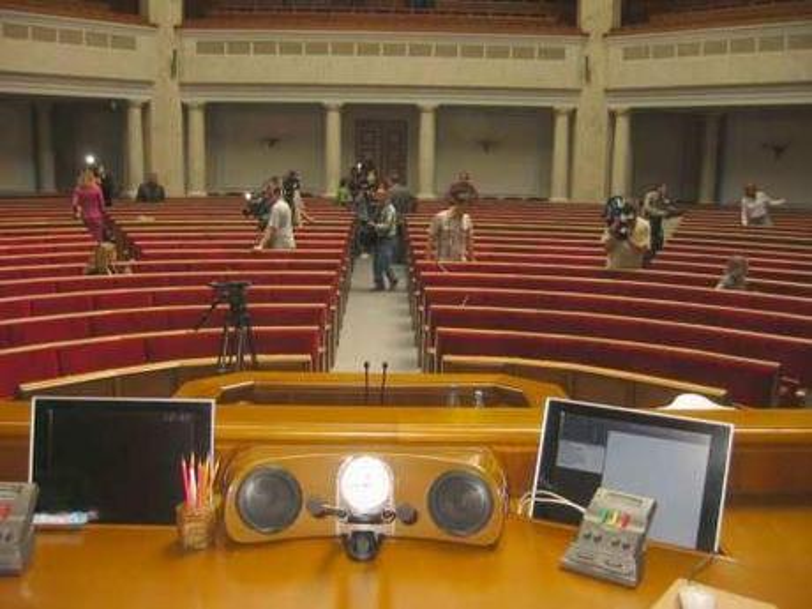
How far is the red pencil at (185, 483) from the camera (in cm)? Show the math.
Edges: (183, 457), (187, 503)
Real size across the view ≈ 11.4 cm
Size in the image = √((187 - 183)² + (503 - 457)²) = 46 px
Focal length ≈ 860 px
Distance = focal length × real size / size in the image = 860 × 11.4 / 46 = 213.1 cm
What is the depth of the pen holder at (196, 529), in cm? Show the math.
Edges: (195, 505), (195, 550)
Real size across the view ≈ 10.7 cm
Size in the image = 550 - 505 = 45 px
Distance = focal length × real size / size in the image = 860 × 10.7 / 45 = 204.5 cm
